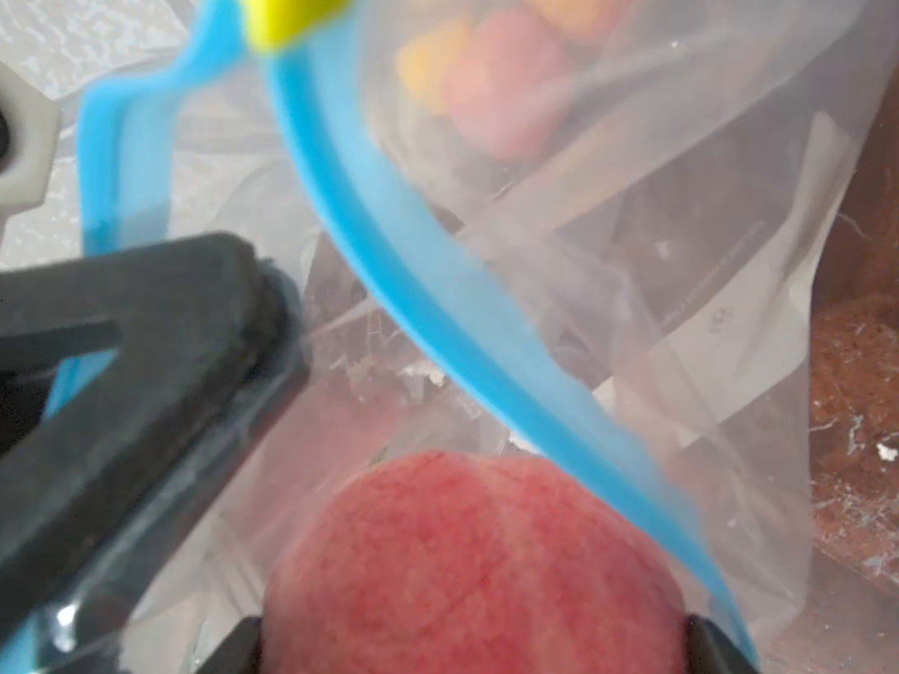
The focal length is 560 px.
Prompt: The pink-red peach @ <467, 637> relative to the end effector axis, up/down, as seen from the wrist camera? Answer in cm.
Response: Up: 1.9 centimetres.

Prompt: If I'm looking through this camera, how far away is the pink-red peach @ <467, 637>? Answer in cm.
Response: 7.5 centimetres.

